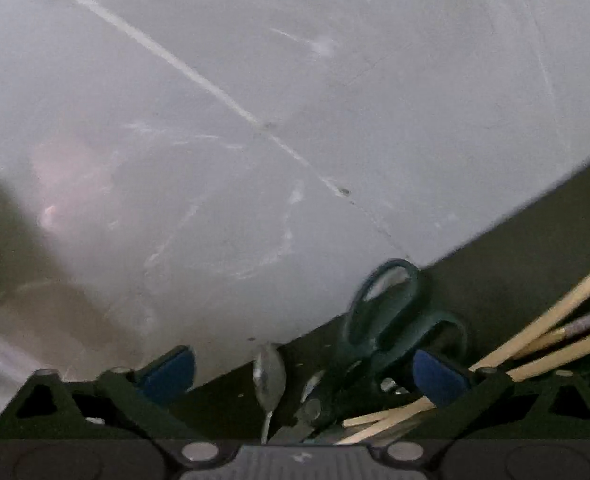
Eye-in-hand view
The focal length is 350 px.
**Question:** In three-dimensional space, how far apart are point x=113, y=174 and point x=475, y=211?
A) 21.5 cm B) 31.8 cm
**Answer:** A

**Question:** Can you tell how far point x=174, y=208 is from the camera?
A) 58.2 cm B) 100.2 cm C) 33.8 cm D) 19.6 cm
**Answer:** D

**Question:** does point x=540, y=50 exceed 30 cm in distance from the camera
A) No B) Yes
**Answer:** A

**Question:** Camera-to-point x=254, y=452 range?
A) 5.6 cm B) 9.5 cm
**Answer:** A

**Question:** Estimate the camera's range to point x=113, y=174.
A) 18.1 cm B) 29.7 cm
**Answer:** A

**Question:** Answer this for the image: point x=475, y=211 closer to the camera than point x=157, y=103?
A) No B) Yes
**Answer:** A

**Question:** Camera-to-point x=203, y=131 range?
A) 9.4 cm B) 16.9 cm C) 30.3 cm
**Answer:** B

